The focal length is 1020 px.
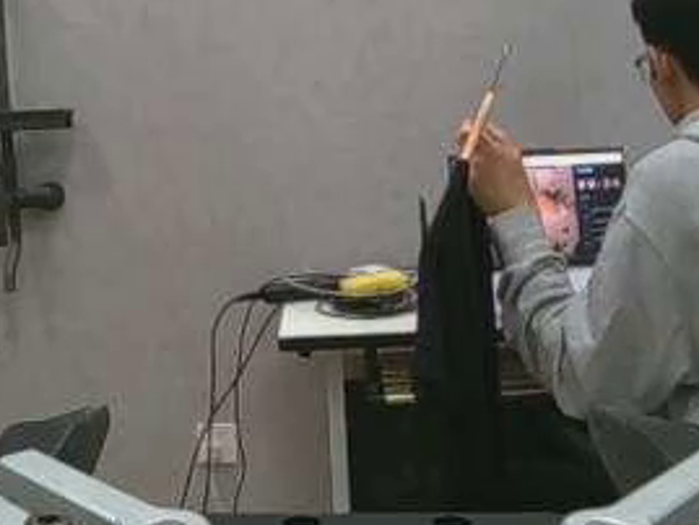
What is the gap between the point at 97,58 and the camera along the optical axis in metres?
2.100

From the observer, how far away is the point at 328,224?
216.2 cm

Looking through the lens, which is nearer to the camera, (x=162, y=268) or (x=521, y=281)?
(x=521, y=281)

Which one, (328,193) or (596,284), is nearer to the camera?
(596,284)

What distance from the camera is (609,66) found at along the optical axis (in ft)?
6.947

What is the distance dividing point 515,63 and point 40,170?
1.019 m

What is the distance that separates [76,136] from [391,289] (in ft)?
2.539

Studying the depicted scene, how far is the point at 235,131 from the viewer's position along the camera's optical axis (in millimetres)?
2128

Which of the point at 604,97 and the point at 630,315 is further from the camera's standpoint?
the point at 604,97

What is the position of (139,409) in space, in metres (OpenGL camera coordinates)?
(-0.454, -0.315, -2.218)

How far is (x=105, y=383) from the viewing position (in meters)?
2.208

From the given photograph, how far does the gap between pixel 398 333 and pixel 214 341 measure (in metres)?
0.654

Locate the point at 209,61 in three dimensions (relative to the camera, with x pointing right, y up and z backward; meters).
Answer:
(-0.292, 0.422, -2.104)

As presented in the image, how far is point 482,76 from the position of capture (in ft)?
6.839

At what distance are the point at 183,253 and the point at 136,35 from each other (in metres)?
0.470

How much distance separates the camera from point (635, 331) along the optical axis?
46.04 inches

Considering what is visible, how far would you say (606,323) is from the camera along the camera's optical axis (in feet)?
3.893

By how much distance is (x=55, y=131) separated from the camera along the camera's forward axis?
2.121 m

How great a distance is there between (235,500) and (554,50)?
1.167 m

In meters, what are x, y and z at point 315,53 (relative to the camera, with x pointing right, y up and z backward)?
(-0.069, 0.437, -2.105)

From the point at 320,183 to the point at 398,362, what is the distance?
552 millimetres
